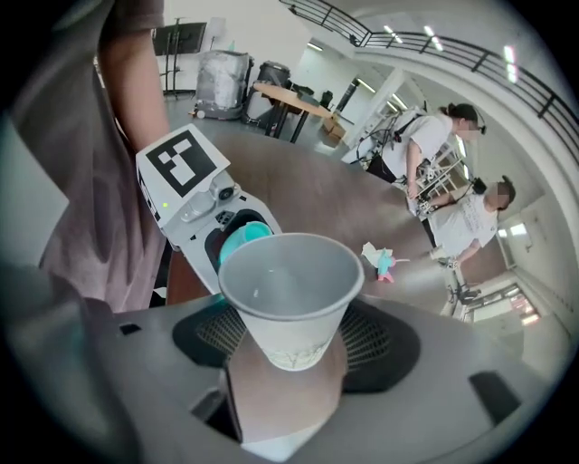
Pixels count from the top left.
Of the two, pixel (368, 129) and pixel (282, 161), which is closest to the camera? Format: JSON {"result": "pixel (282, 161)"}
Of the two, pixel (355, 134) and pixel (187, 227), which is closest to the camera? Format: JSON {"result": "pixel (187, 227)"}
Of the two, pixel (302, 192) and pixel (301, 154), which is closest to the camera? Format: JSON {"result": "pixel (302, 192)"}
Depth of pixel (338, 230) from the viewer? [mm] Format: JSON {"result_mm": 358}
